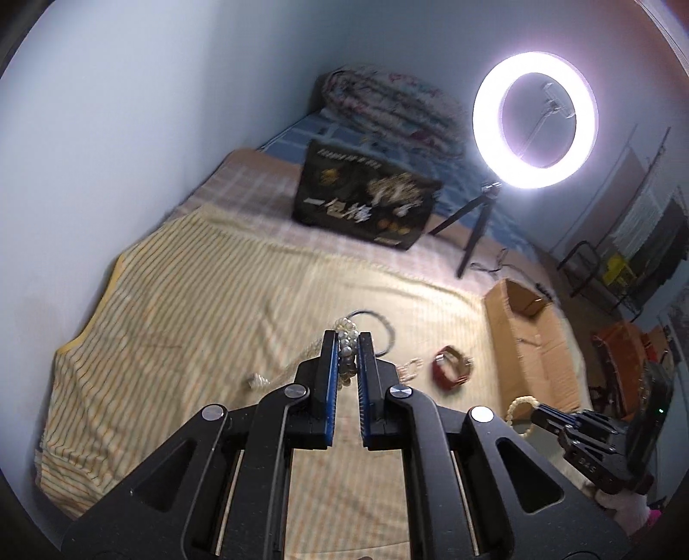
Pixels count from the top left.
Compute the depth of pixel (482, 286) in camera coordinates. Tell me briefly.

The camera sees pixel (482, 286) at a depth of 514 millimetres.

What's the 3D distance pixel (482, 286) to pixel (279, 340)? Tell me briefly.

The straight-line distance between pixel (482, 286) and pixel (279, 340) is 432 millimetres.

I need the actual distance from pixel (408, 181) to pixel (544, 223), not the on-screen one. Answer in a sentence.

The actual distance between pixel (408, 181) and pixel (544, 223) is close to 2062 millimetres.

Range to pixel (495, 323)? Tell me briefly.

The distance from the camera to pixel (495, 323) is 407 millimetres.

What's the distance to pixel (408, 181) from the camera position? Tell me briefly.

The camera is separated from pixel (408, 181) by 412 millimetres.

Tell me the distance from the viewpoint to pixel (544, 223). Tell me briefly.

The camera depth at pixel (544, 223) is 1737 millimetres.

